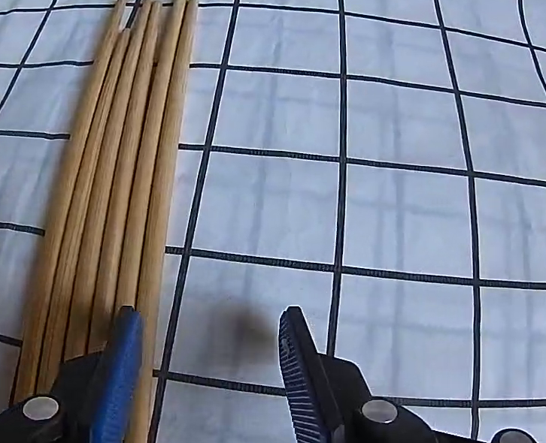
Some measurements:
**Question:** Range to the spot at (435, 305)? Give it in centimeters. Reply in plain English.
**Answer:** The spot at (435, 305) has a depth from the camera of 13.7 cm.

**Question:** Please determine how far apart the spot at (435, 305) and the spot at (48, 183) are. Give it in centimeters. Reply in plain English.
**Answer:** The spot at (435, 305) and the spot at (48, 183) are 13.8 cm apart.

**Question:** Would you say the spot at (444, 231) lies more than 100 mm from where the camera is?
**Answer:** Yes

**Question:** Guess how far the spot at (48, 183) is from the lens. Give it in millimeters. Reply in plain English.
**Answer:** Relative to the camera, the spot at (48, 183) sits at a depth of 152 mm.

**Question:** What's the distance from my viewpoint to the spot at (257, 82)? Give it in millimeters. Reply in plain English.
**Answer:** Measured from the camera, the spot at (257, 82) is 172 mm away.

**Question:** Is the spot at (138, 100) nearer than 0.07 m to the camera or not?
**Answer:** No

